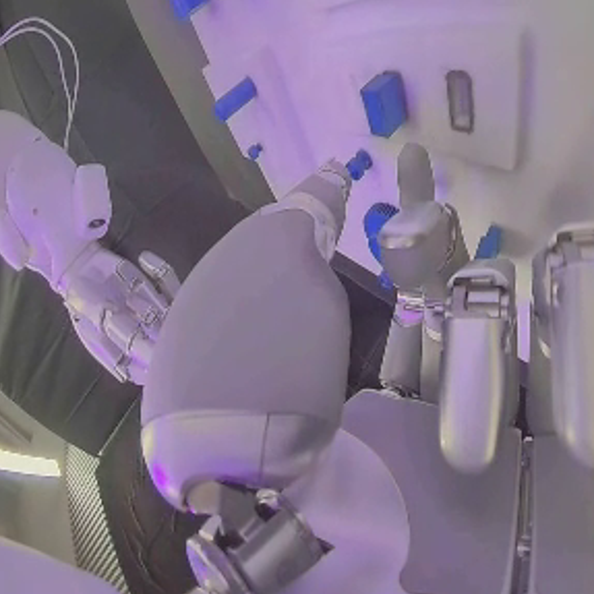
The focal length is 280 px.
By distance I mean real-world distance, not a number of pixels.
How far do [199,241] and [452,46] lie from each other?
1.382 meters

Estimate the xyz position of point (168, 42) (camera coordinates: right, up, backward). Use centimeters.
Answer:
(-23.9, 32.0, -37.6)

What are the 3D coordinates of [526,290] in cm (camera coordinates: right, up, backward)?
(14.2, -0.2, -13.5)

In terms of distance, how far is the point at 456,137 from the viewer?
4.11 inches

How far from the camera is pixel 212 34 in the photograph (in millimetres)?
238

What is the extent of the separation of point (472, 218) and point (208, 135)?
542mm

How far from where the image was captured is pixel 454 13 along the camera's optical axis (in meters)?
0.070

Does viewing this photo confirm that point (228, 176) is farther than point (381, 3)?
Yes

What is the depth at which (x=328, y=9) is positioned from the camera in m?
0.117

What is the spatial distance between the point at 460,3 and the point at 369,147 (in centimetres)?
10.7

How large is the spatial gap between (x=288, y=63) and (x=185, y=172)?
1.111m

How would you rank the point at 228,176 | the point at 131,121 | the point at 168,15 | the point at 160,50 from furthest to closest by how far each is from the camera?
the point at 131,121 → the point at 228,176 → the point at 160,50 → the point at 168,15

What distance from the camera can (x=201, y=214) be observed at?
1286 mm

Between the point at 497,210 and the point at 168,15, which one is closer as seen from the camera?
the point at 497,210

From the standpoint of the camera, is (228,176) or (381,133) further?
(228,176)

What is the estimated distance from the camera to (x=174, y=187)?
3.765ft

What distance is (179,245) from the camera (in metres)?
1.294

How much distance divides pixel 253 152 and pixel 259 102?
2.50 inches

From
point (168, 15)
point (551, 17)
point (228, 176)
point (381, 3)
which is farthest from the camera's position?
point (228, 176)

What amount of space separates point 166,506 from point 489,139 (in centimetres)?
113.8

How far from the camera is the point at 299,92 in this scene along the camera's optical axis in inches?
7.43

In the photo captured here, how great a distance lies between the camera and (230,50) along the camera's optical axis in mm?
229

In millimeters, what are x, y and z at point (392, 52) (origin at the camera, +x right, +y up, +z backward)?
(40, 90, -102)
